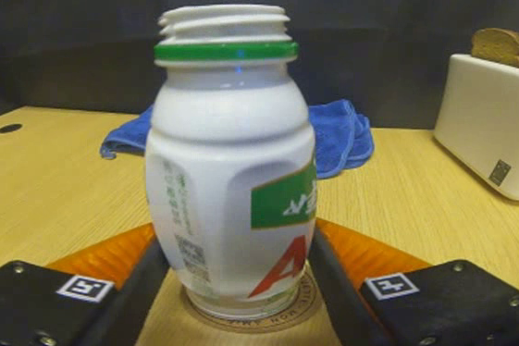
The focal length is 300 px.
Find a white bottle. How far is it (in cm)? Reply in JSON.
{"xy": [228, 147], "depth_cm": 8.2}
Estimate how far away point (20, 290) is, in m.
0.062
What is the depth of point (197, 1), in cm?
42.2
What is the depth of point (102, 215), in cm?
24.8
